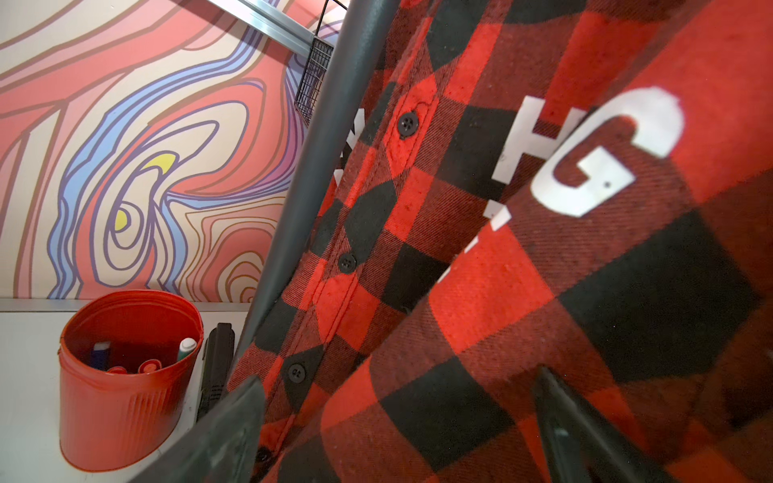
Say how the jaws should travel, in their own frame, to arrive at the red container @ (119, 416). 25.6 centimeters left; 17.0 centimeters down; 9.5 centimeters forward.
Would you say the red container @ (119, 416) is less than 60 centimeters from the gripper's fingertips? Yes.
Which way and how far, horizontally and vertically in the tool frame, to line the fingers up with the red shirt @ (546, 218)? 5.1 centimeters right; 5.4 centimeters up.
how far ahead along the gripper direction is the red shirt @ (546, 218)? About 1.9 centimeters.
